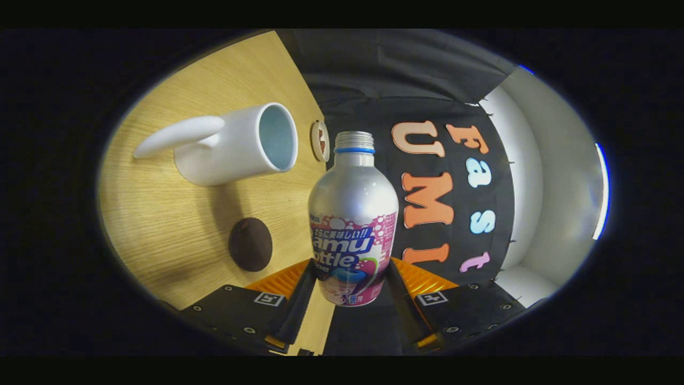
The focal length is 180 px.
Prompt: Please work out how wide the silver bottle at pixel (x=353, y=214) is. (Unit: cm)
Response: about 6cm

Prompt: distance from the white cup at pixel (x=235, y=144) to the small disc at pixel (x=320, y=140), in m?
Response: about 0.56m

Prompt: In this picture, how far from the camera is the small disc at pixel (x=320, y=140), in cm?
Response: about 62cm

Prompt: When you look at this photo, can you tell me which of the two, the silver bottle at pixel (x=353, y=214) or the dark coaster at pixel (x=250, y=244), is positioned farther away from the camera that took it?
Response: the dark coaster

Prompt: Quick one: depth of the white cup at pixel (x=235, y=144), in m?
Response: about 0.10m

